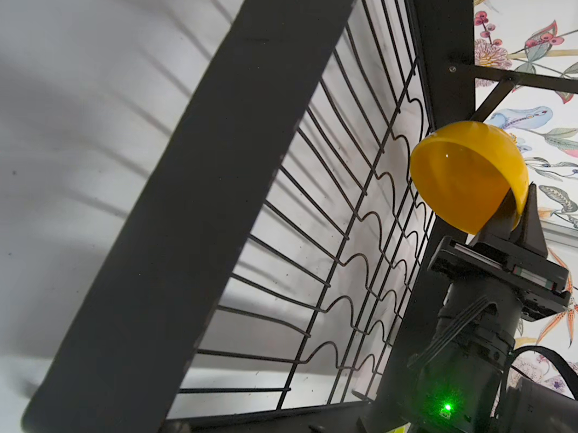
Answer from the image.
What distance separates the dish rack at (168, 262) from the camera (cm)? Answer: 11.7
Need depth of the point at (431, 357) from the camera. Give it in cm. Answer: 23.7
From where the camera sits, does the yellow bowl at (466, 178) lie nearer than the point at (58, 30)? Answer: No.
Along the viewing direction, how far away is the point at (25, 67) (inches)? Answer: 5.0
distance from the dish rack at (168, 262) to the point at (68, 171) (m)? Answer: 0.051
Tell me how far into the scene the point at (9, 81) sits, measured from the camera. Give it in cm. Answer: 12.4
